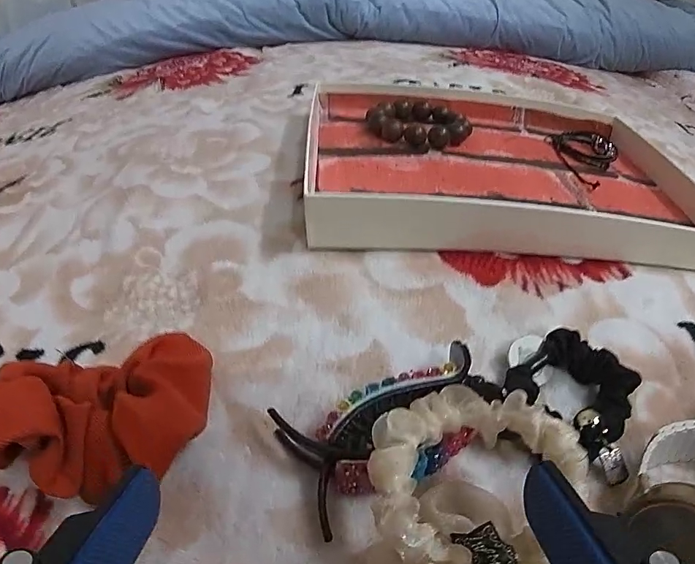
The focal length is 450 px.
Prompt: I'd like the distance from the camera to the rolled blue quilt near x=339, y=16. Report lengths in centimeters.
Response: 75.1

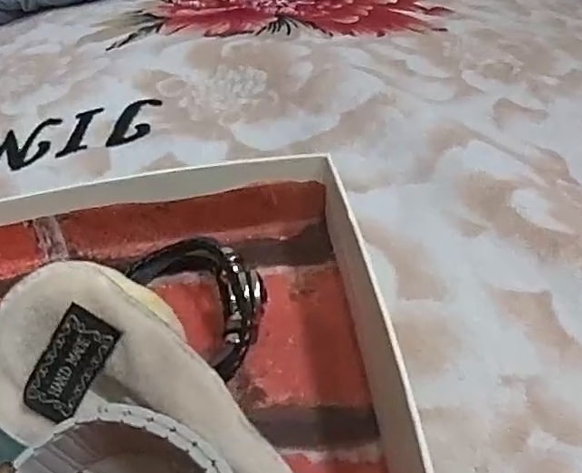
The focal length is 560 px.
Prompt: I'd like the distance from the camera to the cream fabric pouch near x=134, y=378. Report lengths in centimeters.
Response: 12.0

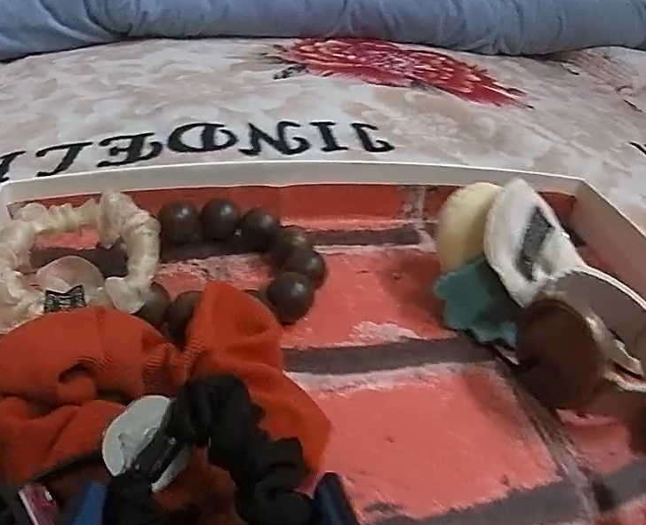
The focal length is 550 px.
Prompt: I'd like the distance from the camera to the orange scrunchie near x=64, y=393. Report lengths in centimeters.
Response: 13.2

